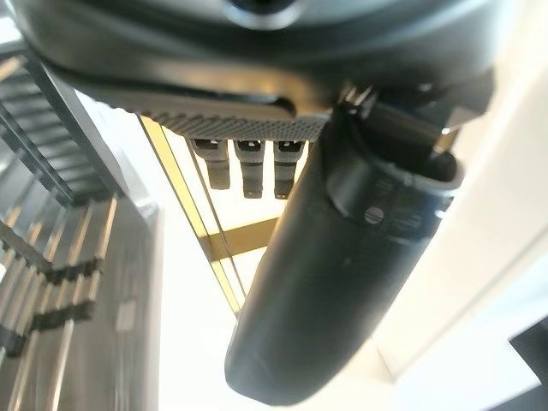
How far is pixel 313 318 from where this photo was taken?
0.067 m

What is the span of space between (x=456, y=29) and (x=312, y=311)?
6.2 cm

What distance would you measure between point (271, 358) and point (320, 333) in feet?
0.060

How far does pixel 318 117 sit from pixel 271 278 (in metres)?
0.042

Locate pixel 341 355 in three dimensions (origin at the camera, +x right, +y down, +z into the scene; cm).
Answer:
(1.5, 3.8, 7.2)

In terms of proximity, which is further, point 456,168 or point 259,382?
point 259,382

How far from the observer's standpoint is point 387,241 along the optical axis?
5.7 centimetres

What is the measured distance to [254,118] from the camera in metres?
0.066

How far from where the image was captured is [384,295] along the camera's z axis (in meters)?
0.065

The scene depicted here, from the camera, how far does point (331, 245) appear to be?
58 mm

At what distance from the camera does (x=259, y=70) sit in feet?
0.159

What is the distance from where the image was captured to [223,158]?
0.424 ft

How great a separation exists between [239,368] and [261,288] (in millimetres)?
32

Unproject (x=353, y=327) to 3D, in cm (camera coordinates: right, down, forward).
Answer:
(1.8, 2.8, 6.8)

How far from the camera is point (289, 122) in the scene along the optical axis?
7.0 cm

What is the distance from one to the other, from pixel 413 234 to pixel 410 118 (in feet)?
0.078

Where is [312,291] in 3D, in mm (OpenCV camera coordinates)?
(7, 18, 63)

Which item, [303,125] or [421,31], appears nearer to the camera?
[421,31]

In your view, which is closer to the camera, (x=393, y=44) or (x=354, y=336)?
(x=393, y=44)

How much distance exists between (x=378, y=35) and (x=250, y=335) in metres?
0.077

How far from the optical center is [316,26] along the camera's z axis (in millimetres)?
42
